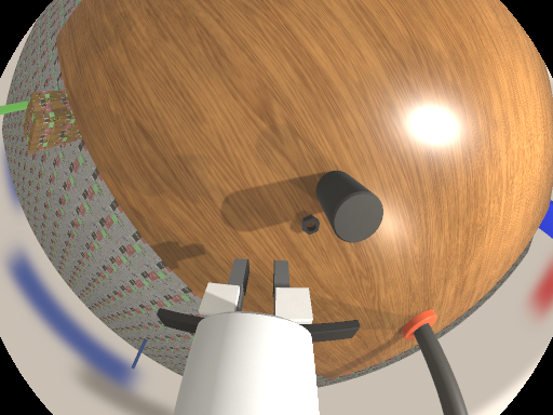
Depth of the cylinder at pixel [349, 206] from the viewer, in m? 0.114 meters or so.
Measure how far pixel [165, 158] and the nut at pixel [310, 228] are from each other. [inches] The distance is about 6.4 inches.
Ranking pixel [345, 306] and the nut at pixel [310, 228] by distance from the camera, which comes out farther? That would be pixel [345, 306].
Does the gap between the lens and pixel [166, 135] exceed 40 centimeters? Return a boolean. false
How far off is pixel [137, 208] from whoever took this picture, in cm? It's about 18.6 centimeters away.
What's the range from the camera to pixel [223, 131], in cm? Pixel [223, 131] sits about 15.4 centimeters away.
